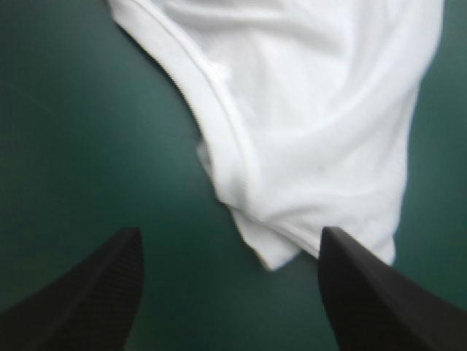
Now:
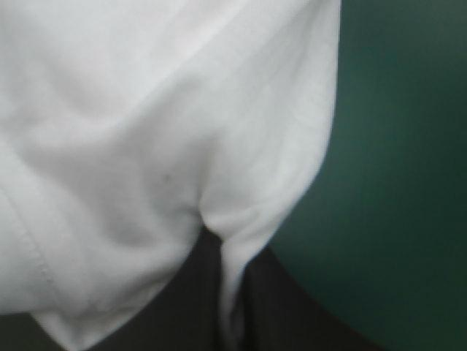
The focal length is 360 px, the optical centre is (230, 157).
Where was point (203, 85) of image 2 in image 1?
[347, 138]
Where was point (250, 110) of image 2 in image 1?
[366, 153]
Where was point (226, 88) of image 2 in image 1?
[357, 141]
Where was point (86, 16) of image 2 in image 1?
[298, 98]
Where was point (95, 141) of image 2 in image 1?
[292, 154]
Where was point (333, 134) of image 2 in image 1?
[405, 174]
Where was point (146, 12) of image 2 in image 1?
[325, 100]
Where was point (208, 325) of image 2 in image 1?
on the gripper
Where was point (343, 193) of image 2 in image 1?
[406, 204]
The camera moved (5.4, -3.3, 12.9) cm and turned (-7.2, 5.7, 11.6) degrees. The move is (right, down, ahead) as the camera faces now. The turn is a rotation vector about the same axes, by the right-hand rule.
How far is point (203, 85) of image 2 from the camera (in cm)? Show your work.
In image 1: (347, 138)
Lens distortion: small
With the camera's turn undone = (347, 138) rotated by (7.2, -5.7, -11.6) degrees = (300, 74)
Parallax in x = 300 - 203 = 97 px
Pixels from centre = 300 - 230 = 70 px
Depth = (focal length * move right - pixels from centre * move ahead) / parallax = (360 * 5.4 - 70 * 12.9) / 97 = (1944 - 903) / 97 = 1041 / 97 = 10.7 cm
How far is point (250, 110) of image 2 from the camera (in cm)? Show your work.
In image 1: (366, 153)
Lens distortion: small
With the camera's turn undone = (366, 153) rotated by (7.2, -5.7, -11.6) degrees = (320, 85)
Parallax in x = 320 - 250 = 70 px
Pixels from centre = 320 - 230 = 90 px
Depth = (focal length * move right - pixels from centre * move ahead) / parallax = (360 * 5.4 - 90 * 12.9) / 70 = (1944 - 1161) / 70 = 783 / 70 = 11.2 cm
